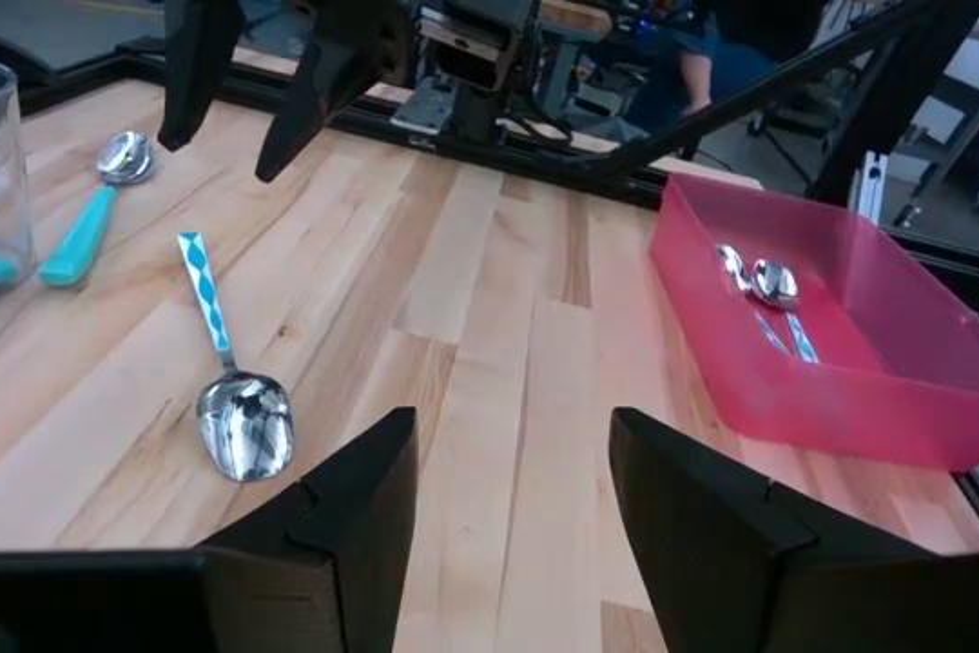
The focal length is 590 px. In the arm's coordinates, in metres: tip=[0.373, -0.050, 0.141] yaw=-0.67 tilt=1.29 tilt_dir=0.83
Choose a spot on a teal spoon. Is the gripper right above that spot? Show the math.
Teal spoon: pixel (98, 205)
Where the gripper would land: below the picture
Offset right in the picture ≈ -0.229 m
Offset up in the picture ≈ 0.287 m
Picture right, in the arm's axes = (cos(yaw), sin(yaw)) = (cos(-0.67), sin(-0.67)) = (0.784, -0.621)
Picture up, in the arm's axes = (-sin(yaw), cos(yaw)) = (0.621, 0.784)
Move = offset right × picture right + offset up × picture up = -0.229 × (0.784, -0.621) + 0.287 × (0.621, 0.784) = (-0.001, 0.367) m
New position = tip + move = (0.373, -0.050) + (-0.001, 0.367) = (0.372, 0.317) m
Length of the move = √((-0.001)² + 0.367²) = 0.367 m
Lined up (within 0.02 m)? 0.367 ≥ 0.02, so no
